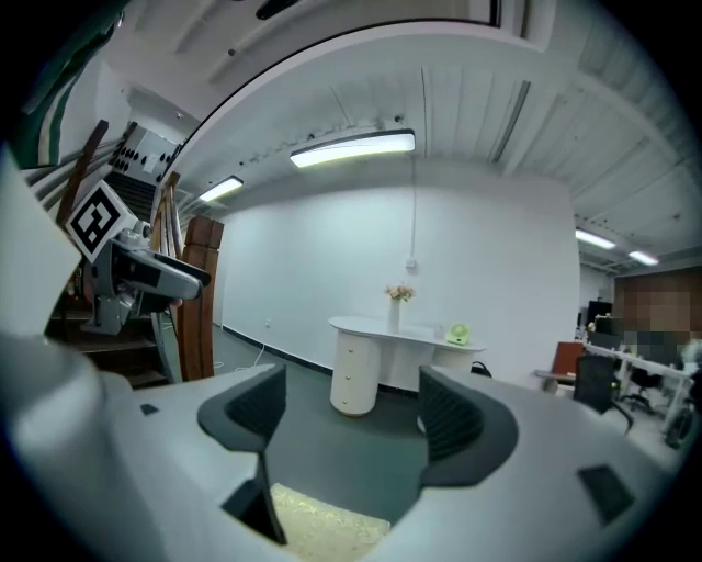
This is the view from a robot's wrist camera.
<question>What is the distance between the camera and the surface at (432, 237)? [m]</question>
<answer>1.505 metres.</answer>
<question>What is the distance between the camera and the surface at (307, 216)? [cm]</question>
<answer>200.9 centimetres.</answer>
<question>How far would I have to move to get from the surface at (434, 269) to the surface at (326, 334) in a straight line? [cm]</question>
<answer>132.3 centimetres.</answer>
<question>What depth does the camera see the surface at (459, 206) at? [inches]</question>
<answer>56.3 inches.</answer>
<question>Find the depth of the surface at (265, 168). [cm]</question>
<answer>197.4 centimetres.</answer>
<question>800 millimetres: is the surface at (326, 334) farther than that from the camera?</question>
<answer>Yes.</answer>
